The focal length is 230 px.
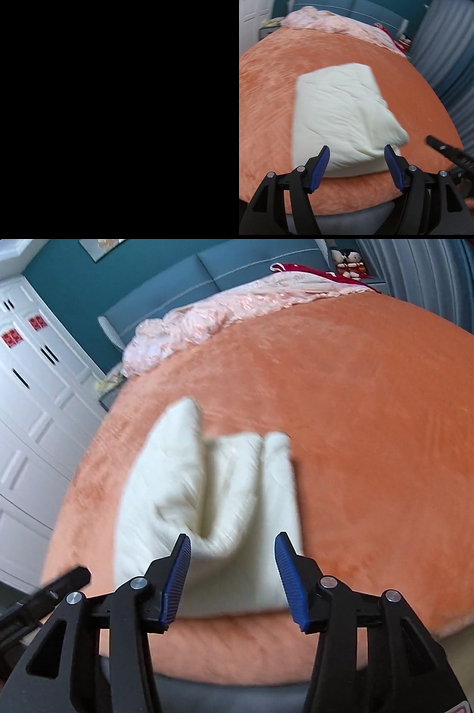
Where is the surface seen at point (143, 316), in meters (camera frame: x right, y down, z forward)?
(-0.725, -1.269, 1.348)

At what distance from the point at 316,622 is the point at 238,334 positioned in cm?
115.4

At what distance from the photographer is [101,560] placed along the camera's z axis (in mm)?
421

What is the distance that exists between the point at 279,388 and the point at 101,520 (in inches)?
21.88

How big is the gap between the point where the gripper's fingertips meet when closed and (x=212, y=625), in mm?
202

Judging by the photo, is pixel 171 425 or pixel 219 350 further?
pixel 219 350

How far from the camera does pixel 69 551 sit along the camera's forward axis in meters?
0.504

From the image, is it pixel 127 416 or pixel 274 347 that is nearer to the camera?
pixel 274 347

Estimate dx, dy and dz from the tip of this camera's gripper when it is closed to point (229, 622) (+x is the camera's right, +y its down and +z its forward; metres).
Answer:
(-0.007, 0.146, 0.119)

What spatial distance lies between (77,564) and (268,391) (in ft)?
2.169

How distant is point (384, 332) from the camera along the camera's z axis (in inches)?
19.47

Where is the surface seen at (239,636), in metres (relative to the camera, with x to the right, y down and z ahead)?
(0.005, 0.198, 0.229)

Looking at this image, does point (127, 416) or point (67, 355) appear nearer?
point (127, 416)

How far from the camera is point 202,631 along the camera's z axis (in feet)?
0.822

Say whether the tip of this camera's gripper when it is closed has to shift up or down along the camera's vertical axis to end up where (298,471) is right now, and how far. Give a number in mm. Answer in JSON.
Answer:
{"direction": "up", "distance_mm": 47}

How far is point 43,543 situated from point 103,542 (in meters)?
1.027

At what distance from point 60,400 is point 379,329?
2.040 m

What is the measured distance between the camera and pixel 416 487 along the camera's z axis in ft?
0.768

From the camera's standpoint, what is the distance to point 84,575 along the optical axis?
135mm

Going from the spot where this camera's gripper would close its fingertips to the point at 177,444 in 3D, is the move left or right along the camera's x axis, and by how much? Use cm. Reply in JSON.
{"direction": "left", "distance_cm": 7.0}

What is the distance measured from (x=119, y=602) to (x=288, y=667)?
0.229 meters

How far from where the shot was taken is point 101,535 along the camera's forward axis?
47.1 centimetres

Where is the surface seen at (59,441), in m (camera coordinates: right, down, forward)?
(-1.299, -0.263, 1.274)

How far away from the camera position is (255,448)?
0.996ft

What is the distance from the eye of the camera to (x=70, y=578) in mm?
123

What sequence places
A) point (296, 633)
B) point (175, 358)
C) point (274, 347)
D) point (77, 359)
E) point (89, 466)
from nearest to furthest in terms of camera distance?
point (296, 633), point (274, 347), point (89, 466), point (175, 358), point (77, 359)

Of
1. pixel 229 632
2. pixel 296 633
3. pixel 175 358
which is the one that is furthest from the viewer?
pixel 175 358
